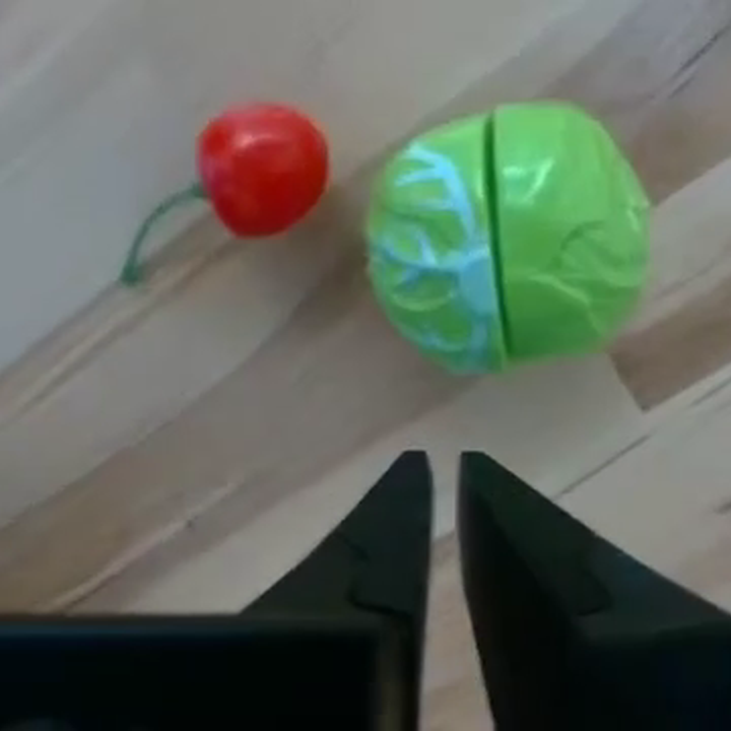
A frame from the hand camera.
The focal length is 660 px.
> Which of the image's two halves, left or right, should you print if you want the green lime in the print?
right
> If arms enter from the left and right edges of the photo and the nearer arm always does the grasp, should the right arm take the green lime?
yes
